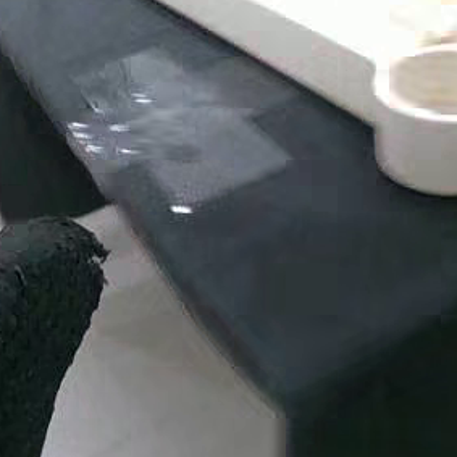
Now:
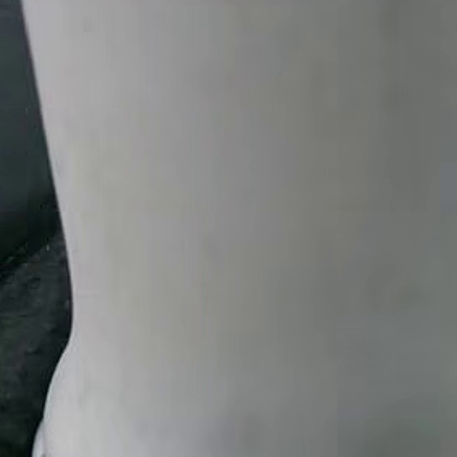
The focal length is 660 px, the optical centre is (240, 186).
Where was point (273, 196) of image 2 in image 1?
out of view
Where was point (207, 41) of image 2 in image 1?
out of view
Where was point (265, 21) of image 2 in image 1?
out of view
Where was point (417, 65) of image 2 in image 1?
out of view
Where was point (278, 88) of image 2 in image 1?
out of view
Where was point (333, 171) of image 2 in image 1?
out of view
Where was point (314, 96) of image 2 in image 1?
out of view
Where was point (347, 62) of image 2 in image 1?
out of view
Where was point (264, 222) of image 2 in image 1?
out of view
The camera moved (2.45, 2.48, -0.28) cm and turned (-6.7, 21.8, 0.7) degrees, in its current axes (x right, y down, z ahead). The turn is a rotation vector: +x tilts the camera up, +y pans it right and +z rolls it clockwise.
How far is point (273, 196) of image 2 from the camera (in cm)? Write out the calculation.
Same point in image 1: out of view, so can't triangulate
Depth: about 5.6 cm
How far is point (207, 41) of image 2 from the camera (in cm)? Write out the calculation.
Same point in image 1: out of view, so can't triangulate
Depth: about 5.3 cm
